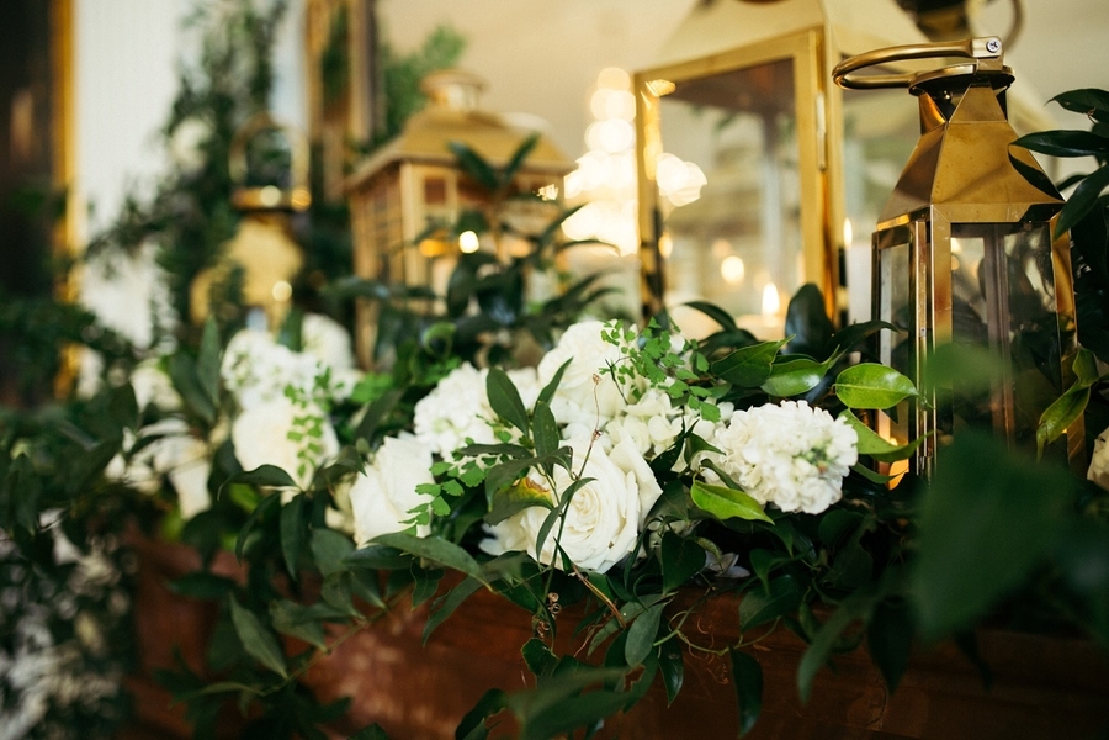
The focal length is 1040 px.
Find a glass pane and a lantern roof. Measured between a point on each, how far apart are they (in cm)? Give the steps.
Glass pane: pixel (735, 193), depth ≈ 91.0 cm
Lantern roof: pixel (463, 128), depth ≈ 105.4 cm
Offset in the image plane ≈ 26.4 cm
Depth offset = 105.4 - 91.0 = 14.4 cm
Distance = sqrt(offset in the image plane^2 + depth offset^2) = sqrt(26.4^2 + 14.4^2) = 30.1 cm
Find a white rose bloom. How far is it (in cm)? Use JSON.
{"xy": [588, 512], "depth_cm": 57.6}
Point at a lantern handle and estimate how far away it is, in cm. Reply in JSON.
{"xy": [911, 52], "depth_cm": 59.6}
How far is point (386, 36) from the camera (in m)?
1.425
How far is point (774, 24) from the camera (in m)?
0.756
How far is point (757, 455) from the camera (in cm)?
53.7
